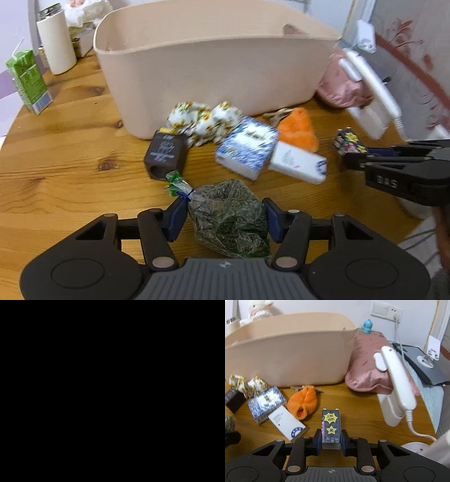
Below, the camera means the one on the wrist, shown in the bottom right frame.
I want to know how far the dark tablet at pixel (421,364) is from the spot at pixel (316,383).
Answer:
0.50 m
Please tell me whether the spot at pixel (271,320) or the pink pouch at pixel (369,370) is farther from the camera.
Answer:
the spot at pixel (271,320)
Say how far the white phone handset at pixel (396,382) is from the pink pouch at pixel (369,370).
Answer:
0.06 m
